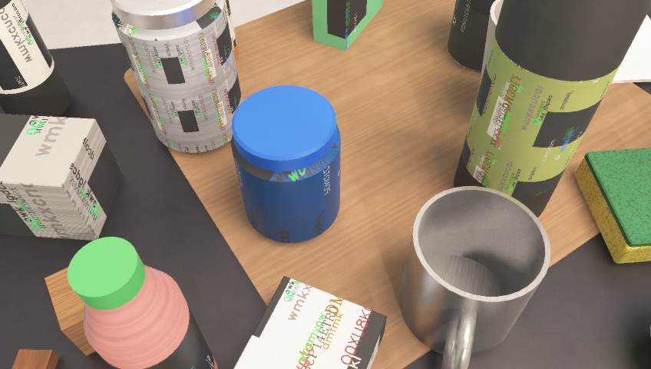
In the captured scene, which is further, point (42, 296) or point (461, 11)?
point (461, 11)

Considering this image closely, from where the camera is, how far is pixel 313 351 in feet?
1.10

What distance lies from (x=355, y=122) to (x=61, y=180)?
9.83 inches

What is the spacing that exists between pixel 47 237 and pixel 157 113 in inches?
5.13

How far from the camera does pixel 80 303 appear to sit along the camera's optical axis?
346mm

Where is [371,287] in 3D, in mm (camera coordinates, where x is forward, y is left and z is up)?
(395, -34, -75)

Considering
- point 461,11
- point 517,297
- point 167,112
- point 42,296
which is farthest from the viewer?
point 461,11

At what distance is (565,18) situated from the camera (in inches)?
11.01

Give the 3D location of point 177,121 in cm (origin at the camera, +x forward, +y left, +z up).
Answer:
(43.9, 12.0, 5.2)

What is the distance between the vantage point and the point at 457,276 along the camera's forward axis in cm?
39.5

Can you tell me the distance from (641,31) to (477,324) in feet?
1.39

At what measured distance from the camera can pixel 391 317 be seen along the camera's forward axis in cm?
38.0

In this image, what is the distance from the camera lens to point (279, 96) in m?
0.37

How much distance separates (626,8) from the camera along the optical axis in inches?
10.84

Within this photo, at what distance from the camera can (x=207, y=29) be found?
15.26 inches

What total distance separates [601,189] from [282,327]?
0.26 m

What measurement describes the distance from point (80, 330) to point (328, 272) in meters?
0.17

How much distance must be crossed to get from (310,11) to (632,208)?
0.38 meters

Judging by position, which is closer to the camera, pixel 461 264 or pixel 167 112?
pixel 461 264

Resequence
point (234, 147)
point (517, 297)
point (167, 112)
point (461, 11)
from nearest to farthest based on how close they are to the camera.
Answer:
point (517, 297) → point (234, 147) → point (167, 112) → point (461, 11)

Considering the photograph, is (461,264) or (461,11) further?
(461,11)

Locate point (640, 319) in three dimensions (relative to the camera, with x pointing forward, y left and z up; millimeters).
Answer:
(379, -221, -94)

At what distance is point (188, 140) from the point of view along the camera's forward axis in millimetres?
457
